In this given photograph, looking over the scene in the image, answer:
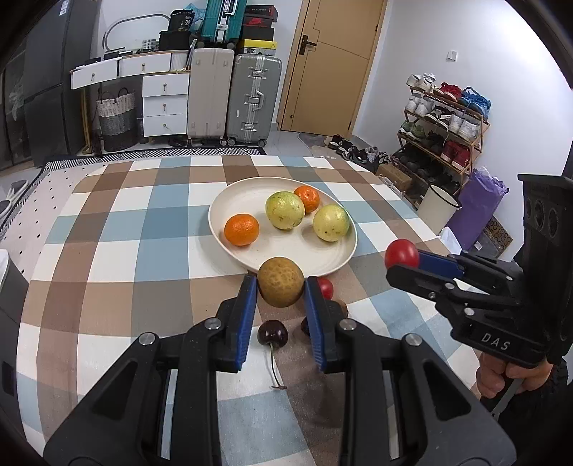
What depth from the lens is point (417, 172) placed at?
159.9cm

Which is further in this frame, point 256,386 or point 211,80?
point 211,80

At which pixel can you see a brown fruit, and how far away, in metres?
[280,281], 0.127 metres

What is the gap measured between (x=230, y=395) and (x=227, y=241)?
0.655 feet

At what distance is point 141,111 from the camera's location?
149.6 centimetres

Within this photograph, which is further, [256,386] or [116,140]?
[116,140]

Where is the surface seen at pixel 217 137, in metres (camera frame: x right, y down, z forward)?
(-0.538, -0.750, 1.739)

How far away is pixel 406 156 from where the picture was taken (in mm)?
1758

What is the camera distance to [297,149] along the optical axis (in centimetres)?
209.3

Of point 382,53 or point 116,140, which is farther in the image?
point 382,53

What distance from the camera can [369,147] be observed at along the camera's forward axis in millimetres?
2403

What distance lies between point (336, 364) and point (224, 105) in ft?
6.140

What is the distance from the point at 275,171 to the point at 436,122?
1.623m

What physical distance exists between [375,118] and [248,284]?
278.9 centimetres

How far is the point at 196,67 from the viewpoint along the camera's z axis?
50.17 inches

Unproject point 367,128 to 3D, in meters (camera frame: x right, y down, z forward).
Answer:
(1.103, -1.214, 2.429)

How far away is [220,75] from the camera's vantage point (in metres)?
1.377

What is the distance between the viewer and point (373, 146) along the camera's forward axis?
2.372m
